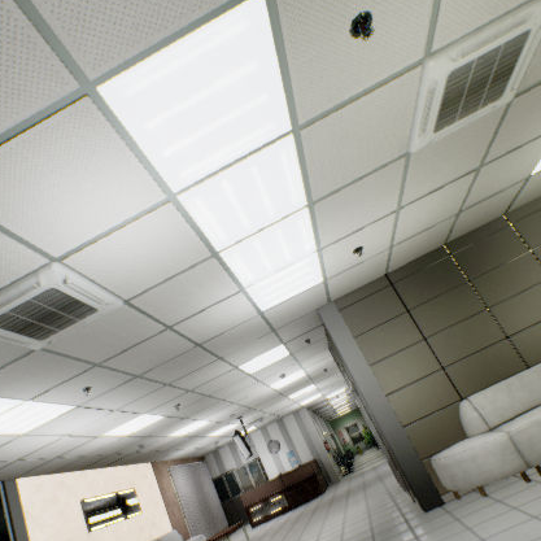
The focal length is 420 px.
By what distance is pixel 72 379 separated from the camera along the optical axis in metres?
4.93

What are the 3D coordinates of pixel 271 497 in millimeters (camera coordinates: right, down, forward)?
(37, 7846, 13352)

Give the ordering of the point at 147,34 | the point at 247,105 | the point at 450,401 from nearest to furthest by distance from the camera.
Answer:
the point at 147,34, the point at 247,105, the point at 450,401

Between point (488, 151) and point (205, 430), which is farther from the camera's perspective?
point (205, 430)

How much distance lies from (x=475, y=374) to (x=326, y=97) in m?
4.70

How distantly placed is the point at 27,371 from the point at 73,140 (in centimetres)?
303

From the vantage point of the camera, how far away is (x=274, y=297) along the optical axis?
18.2ft

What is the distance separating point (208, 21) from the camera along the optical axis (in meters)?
2.22

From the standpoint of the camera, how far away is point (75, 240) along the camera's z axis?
3.02m

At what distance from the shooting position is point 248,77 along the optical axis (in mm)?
2571

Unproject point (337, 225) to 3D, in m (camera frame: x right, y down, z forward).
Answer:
(0.72, -0.45, 4.59)

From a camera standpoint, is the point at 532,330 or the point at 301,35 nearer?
the point at 301,35

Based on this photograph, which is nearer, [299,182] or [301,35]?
[301,35]

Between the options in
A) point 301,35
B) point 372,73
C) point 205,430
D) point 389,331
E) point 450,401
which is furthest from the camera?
point 205,430

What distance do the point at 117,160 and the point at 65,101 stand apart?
1.51 ft

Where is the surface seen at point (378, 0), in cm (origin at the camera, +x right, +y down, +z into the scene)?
(59, -147, 256)

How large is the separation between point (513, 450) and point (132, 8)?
5468 millimetres

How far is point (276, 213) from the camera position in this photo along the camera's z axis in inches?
153

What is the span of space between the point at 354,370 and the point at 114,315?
3690 mm

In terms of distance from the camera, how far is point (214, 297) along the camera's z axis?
187 inches

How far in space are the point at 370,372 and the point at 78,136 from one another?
16.7ft

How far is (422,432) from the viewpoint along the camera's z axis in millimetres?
5716

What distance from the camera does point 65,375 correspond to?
4.76m
